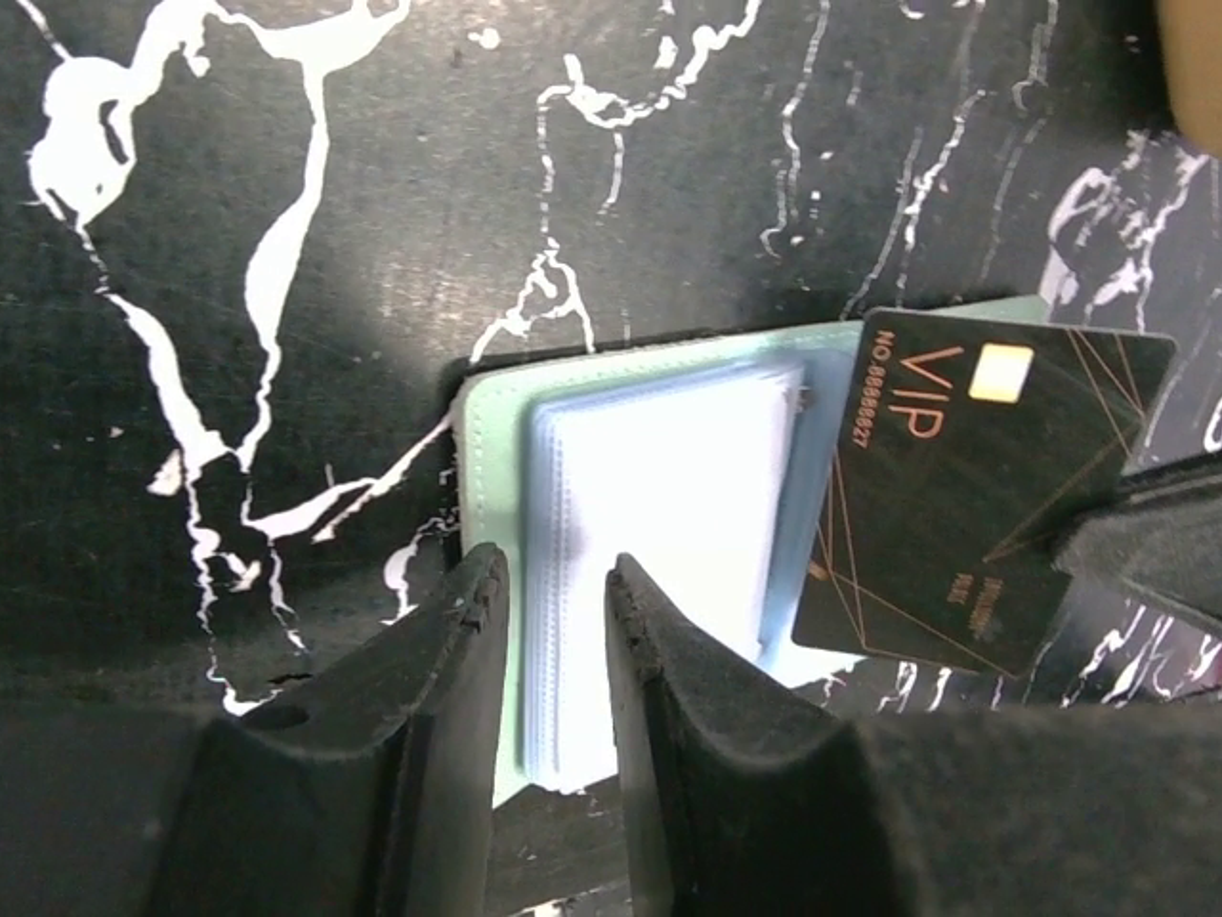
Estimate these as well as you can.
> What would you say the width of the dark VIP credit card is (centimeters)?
4.7 centimetres
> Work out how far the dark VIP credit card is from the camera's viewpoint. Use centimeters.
15.4 centimetres
